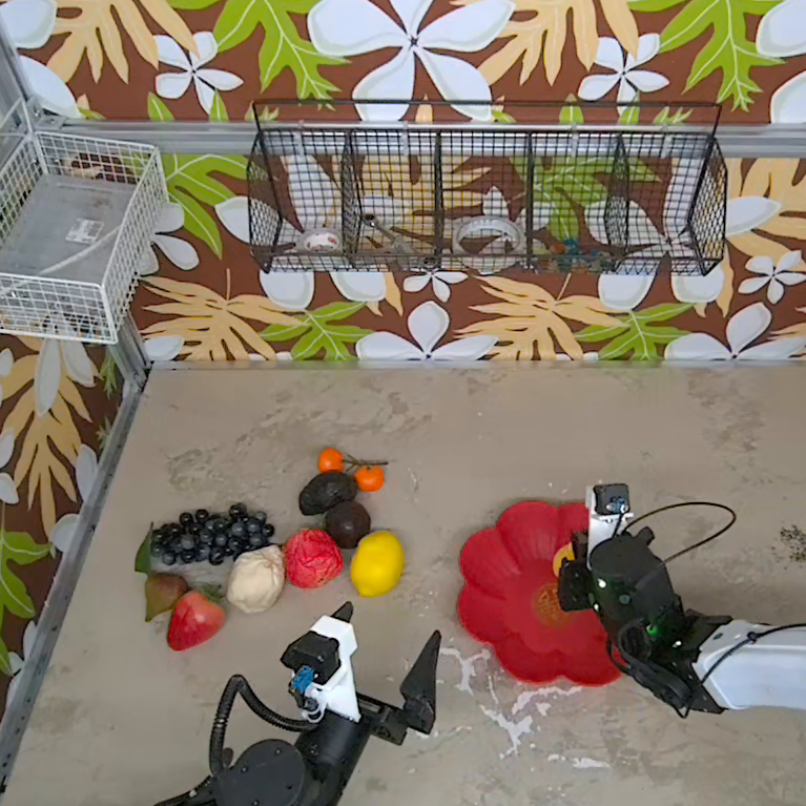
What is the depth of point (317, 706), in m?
0.628
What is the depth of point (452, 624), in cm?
93.9
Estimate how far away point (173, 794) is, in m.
0.652
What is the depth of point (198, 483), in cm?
108.5
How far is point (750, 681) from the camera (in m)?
0.622
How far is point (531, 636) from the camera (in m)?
0.938
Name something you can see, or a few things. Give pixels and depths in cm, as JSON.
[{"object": "black grape bunch", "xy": [198, 536], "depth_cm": 97.4}, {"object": "aluminium rear crossbar", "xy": [101, 135], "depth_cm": 92.8}, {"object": "red strawberry", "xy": [197, 617], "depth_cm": 91.0}, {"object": "dark avocado", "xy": [318, 492], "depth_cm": 101.0}, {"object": "orange tangerine pair", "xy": [370, 475], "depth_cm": 106.1}, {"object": "black wire basket", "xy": [642, 183], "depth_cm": 98.1}]
